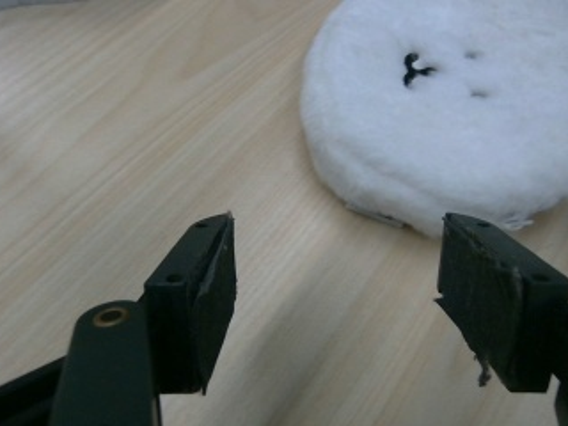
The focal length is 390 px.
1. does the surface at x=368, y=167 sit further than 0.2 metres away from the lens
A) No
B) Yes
A
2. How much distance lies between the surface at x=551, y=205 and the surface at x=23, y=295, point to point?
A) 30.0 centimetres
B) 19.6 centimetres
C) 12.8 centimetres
B
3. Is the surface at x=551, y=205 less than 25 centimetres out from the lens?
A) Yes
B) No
A
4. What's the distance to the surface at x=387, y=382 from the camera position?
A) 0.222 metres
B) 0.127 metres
B
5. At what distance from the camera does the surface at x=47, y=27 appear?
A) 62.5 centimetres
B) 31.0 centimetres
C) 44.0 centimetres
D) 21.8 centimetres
D
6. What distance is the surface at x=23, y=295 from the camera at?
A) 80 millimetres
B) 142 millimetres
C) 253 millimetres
B
